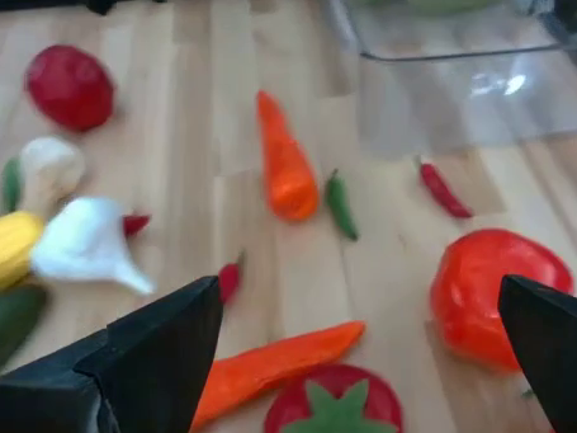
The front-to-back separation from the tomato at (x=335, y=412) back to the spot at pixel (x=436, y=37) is 26.2 cm.
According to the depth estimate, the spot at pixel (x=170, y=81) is 41.6 cm from the camera.
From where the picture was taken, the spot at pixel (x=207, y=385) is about 21.9 cm away.
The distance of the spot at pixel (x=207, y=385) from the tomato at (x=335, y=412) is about 7.8 cm.
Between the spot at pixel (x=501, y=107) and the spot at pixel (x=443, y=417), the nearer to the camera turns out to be the spot at pixel (x=443, y=417).
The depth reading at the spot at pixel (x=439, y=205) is 30.7 cm.
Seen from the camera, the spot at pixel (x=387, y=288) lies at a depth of 27.0 cm.
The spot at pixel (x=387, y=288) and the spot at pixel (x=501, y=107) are 17.1 cm apart.
